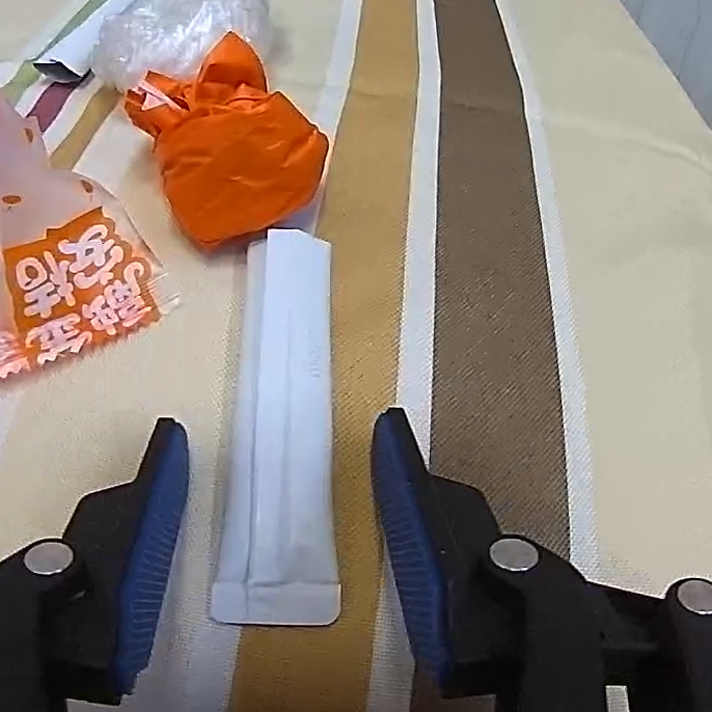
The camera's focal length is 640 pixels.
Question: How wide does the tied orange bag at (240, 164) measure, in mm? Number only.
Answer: 36

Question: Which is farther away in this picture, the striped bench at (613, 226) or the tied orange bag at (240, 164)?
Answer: striped bench

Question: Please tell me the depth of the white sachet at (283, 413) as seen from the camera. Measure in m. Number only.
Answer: 0.124

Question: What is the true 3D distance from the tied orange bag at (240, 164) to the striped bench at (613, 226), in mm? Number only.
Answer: 108

